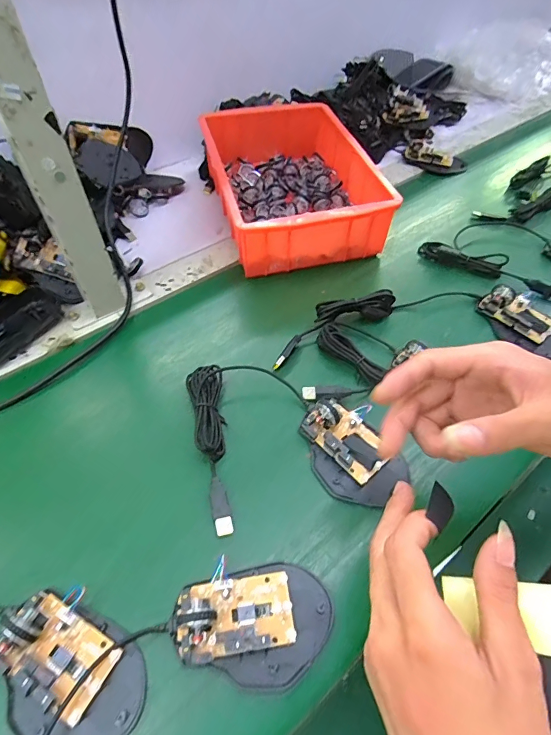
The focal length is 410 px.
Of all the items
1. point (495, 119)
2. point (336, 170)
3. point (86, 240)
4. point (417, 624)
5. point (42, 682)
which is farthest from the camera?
point (495, 119)

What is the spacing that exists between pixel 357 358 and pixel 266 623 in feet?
0.809

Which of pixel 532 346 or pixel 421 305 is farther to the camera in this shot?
pixel 421 305

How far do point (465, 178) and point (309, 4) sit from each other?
992mm

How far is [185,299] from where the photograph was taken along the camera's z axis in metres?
0.500

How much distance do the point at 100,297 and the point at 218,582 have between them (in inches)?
12.56

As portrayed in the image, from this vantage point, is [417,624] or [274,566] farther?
[274,566]

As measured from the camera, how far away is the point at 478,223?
0.586 metres

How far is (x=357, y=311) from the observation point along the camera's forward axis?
0.465 m

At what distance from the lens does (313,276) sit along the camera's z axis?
52.9 centimetres

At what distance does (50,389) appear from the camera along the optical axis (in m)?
0.458

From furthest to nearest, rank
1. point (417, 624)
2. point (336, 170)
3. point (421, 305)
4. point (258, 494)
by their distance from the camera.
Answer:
1. point (336, 170)
2. point (421, 305)
3. point (258, 494)
4. point (417, 624)

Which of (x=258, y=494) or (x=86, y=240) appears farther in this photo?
(x=86, y=240)

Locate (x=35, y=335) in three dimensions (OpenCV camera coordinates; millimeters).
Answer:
(-265, -35, 456)

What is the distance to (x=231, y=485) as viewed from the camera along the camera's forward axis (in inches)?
14.16

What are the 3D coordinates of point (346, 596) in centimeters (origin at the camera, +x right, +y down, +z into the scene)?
(5.2, 16.8, 30.4)

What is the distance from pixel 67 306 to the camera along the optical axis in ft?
1.590

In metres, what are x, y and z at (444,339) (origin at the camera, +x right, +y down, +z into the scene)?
(0.194, -0.032, 0.473)

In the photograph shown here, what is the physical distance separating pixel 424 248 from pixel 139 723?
0.553 metres

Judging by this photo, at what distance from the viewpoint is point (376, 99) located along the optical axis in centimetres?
74.1

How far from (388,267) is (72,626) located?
49.8 centimetres

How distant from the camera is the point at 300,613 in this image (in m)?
0.292

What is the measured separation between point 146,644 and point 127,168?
58.8 centimetres
